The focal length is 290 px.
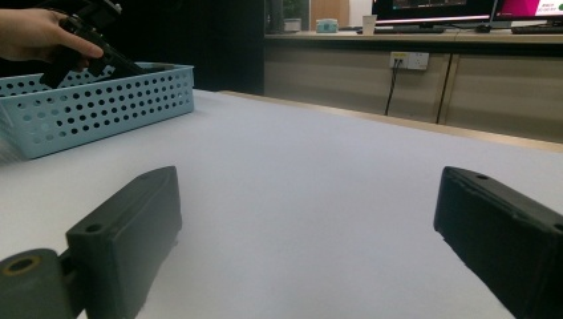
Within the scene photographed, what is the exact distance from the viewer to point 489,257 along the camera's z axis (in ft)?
0.239

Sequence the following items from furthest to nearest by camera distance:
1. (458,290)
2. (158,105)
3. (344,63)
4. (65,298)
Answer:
(344,63)
(158,105)
(458,290)
(65,298)

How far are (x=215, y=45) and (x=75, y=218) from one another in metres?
1.120

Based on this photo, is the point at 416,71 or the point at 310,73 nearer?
the point at 416,71

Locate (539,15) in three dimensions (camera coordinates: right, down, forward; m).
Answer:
(1.176, -0.653, 1.308)

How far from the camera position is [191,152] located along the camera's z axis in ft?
1.267

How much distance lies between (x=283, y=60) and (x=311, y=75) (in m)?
0.208

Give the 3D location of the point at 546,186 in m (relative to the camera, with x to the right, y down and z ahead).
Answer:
(0.260, 0.027, 0.280)

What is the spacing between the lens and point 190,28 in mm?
1128

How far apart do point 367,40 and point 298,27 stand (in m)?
0.614

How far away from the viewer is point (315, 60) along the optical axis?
1639 millimetres

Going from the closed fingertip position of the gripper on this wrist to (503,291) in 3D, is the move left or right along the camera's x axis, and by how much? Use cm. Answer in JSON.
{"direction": "right", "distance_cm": 4.5}

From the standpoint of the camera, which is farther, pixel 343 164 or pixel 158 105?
pixel 158 105

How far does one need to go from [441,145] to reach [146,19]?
1032mm

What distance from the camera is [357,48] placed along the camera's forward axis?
1480mm

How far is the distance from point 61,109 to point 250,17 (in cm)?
114.6

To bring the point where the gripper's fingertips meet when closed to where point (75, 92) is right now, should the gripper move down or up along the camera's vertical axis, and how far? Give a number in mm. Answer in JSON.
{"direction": "up", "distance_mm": 97}

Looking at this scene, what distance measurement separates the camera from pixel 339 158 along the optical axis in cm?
35.4

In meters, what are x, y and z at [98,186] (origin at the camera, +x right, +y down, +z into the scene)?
(-0.198, 0.030, 0.312)

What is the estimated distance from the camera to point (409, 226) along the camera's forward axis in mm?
236

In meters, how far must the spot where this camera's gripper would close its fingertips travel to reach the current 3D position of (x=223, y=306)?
0.115

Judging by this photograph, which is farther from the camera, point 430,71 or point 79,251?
point 430,71

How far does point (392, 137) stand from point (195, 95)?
45.8 cm

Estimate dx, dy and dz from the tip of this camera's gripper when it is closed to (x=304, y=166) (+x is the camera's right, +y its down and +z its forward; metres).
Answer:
(0.019, 0.002, 0.226)

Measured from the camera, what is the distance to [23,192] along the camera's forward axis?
0.307m

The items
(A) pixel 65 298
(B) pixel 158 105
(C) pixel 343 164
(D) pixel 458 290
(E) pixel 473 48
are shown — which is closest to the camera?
(A) pixel 65 298

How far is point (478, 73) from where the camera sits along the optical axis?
1256mm
